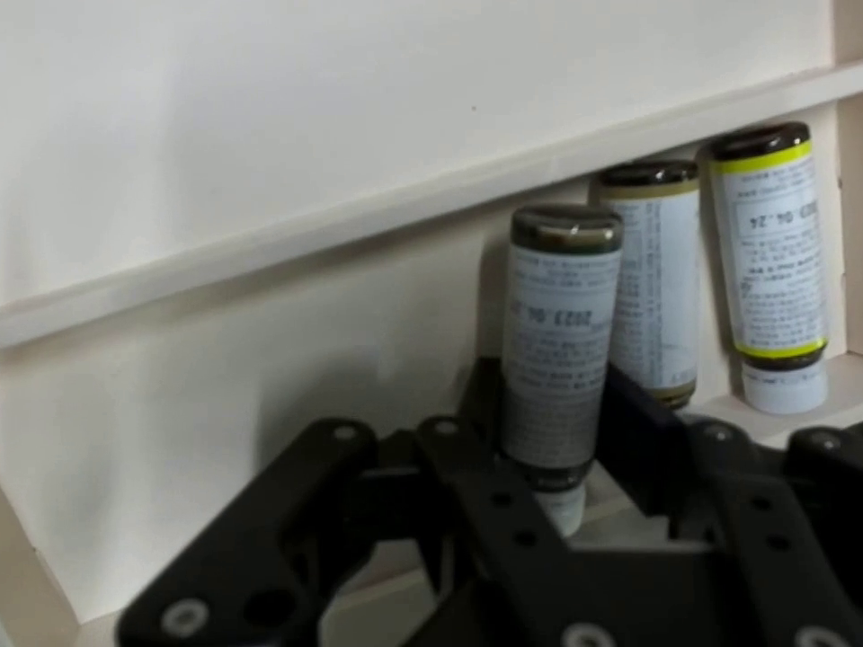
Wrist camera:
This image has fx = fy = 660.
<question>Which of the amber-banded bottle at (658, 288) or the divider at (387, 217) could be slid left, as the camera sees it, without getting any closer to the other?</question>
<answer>The divider.</answer>
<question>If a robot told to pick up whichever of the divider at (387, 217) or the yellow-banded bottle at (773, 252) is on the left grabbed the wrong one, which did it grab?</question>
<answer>The yellow-banded bottle.</answer>
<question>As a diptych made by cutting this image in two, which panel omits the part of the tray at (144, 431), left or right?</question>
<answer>Right.</answer>
